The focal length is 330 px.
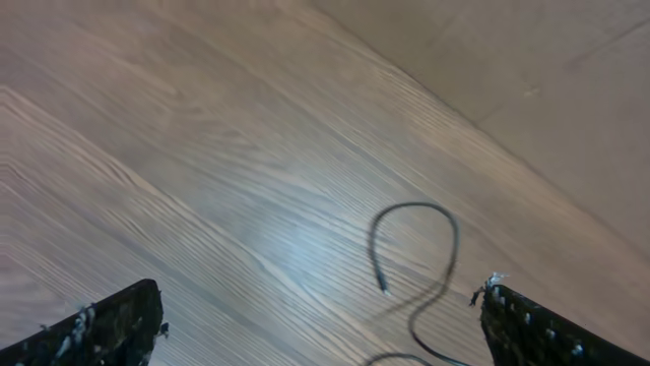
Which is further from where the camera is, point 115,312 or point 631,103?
point 631,103

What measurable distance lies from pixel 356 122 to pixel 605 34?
0.307m

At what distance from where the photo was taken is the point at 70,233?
392 millimetres

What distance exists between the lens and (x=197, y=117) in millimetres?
457

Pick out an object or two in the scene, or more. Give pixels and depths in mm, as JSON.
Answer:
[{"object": "curl", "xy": [413, 204], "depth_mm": 507}]

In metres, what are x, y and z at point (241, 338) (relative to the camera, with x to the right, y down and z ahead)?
(-0.107, 0.194, 0.413)

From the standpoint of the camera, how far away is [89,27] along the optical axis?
17.57 inches

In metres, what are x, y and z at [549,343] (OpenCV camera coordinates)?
(0.047, 0.033, 0.068)

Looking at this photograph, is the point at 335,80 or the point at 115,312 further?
the point at 335,80

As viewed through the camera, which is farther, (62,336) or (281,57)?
(281,57)

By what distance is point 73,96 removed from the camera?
42.4 centimetres

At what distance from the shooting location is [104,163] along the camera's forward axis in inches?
16.40

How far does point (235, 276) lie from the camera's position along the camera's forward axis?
16.78 inches

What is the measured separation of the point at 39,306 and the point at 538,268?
0.694 meters

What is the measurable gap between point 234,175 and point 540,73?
0.428 metres

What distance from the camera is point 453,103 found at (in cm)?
55.2

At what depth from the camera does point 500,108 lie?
508 millimetres

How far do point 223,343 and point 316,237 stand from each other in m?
0.176
